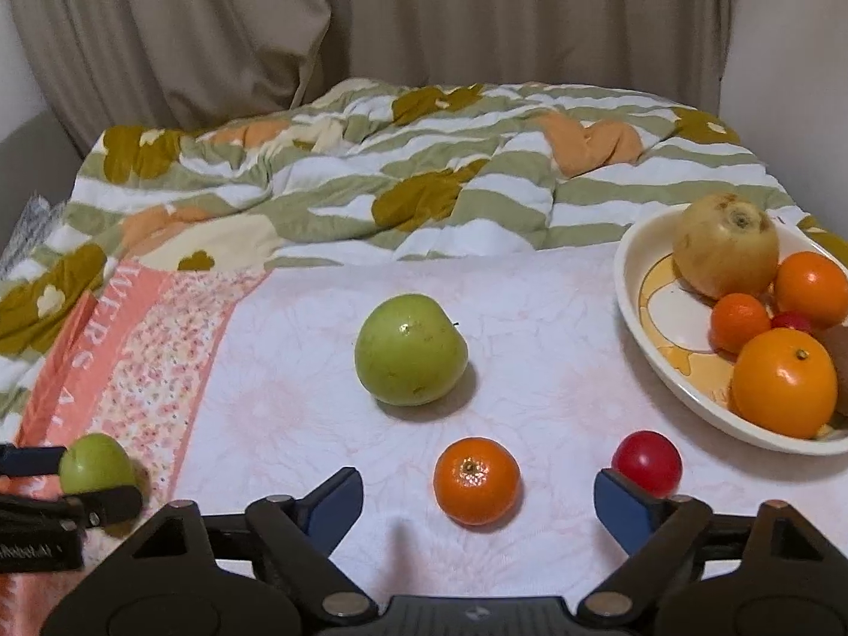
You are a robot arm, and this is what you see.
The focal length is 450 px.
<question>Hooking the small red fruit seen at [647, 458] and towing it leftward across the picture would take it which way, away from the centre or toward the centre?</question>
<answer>toward the centre</answer>
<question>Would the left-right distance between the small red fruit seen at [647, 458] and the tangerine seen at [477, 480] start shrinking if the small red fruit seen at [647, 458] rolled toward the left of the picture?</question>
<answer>yes</answer>
